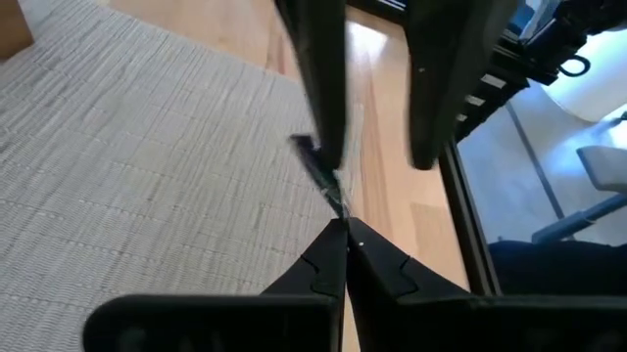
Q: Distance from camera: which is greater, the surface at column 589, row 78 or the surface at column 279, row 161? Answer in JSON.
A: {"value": "surface at column 589, row 78"}
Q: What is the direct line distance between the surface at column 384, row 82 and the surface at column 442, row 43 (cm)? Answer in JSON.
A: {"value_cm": 27.7}
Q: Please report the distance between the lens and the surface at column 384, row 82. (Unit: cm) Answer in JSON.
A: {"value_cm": 36.3}
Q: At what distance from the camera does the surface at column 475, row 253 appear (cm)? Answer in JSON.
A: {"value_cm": 27.1}
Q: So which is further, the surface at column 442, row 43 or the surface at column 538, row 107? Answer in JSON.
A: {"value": "surface at column 538, row 107"}
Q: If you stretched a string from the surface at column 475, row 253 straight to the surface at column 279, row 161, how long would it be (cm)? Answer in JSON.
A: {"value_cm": 18.4}
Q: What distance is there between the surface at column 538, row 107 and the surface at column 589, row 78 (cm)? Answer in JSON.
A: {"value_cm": 35.8}
